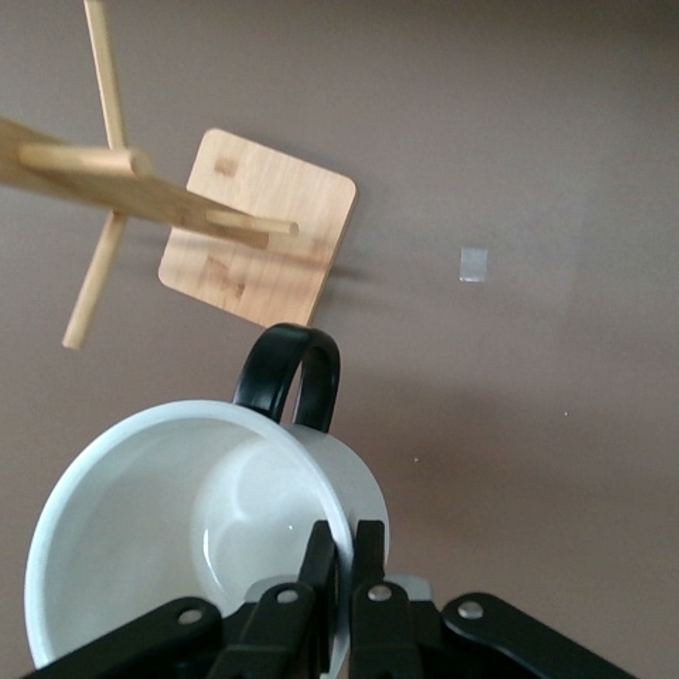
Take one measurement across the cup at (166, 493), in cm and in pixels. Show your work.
Actual size ~ 10.0 cm
Edge pixels: (38, 522), (353, 453)
Size in pixels = sqrt((353 - 38)**2 + (522 - 453)**2) = 322 px
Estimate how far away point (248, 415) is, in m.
0.155
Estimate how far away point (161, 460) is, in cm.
18.3
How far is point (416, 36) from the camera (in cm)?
49.1
